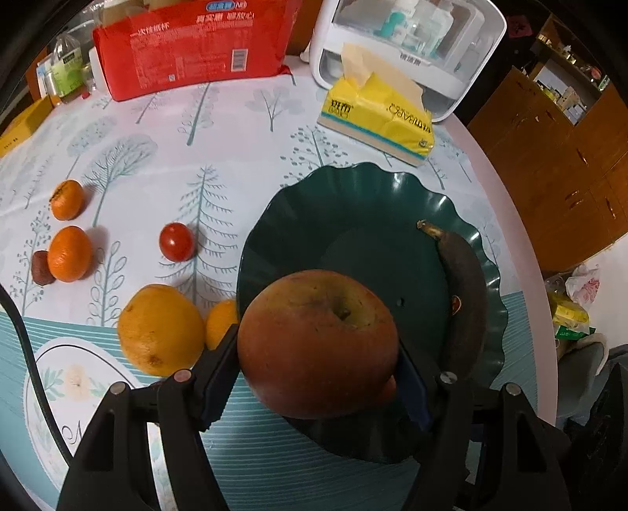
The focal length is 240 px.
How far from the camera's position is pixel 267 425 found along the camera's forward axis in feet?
0.433

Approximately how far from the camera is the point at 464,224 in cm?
21.2

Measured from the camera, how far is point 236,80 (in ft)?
0.888

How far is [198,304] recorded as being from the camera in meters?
0.152

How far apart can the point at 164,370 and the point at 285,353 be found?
0.256 ft

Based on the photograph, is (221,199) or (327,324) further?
(221,199)

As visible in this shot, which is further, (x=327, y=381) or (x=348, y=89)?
(x=348, y=89)

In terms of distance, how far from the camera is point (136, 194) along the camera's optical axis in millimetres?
170

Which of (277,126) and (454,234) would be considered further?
(277,126)

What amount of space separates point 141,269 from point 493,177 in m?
0.532

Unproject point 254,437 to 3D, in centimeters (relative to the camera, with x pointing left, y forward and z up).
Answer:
(3.8, 12.6, -11.2)

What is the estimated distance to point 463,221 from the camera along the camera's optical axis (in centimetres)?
21.3

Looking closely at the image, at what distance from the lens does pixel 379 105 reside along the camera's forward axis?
214 millimetres

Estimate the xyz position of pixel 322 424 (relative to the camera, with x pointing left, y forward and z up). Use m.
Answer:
(-0.006, 0.121, -0.093)

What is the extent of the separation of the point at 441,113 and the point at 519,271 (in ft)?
0.944

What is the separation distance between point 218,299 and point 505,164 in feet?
6.333

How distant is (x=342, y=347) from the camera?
0.242 ft
